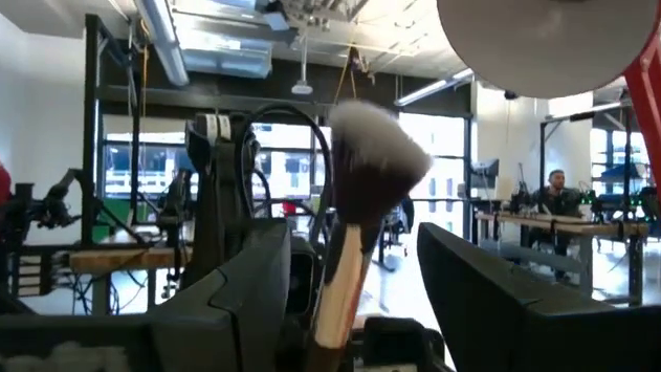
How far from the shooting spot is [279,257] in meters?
0.087

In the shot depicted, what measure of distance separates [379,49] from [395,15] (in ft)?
2.107

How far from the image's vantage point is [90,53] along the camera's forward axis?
1.626 metres

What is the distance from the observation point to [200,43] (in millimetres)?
4169

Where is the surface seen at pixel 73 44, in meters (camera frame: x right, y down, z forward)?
(-2.815, -1.550, 3.663)

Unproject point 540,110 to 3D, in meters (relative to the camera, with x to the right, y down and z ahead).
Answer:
(2.557, -0.920, 4.134)

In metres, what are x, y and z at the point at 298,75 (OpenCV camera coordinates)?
(-0.467, -1.581, 4.877)

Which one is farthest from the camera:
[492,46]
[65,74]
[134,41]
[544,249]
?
[134,41]

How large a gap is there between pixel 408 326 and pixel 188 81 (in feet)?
15.452

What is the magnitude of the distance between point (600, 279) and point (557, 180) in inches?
38.64

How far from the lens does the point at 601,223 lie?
2787mm

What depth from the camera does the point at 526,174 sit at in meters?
4.117

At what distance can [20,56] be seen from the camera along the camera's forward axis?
11.338 feet

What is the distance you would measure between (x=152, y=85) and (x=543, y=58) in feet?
16.467

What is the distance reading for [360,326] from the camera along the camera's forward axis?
0.676 metres

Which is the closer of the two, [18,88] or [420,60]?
[18,88]

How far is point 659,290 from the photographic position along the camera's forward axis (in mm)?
3311

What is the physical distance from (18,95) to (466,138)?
540.7cm

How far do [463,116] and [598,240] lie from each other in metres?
2.710

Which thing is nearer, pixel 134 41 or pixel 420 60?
pixel 134 41

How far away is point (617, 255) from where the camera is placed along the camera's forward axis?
303.9cm

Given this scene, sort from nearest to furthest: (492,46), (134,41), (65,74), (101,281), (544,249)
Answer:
(492,46)
(101,281)
(544,249)
(65,74)
(134,41)

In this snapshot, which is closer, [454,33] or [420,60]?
[454,33]
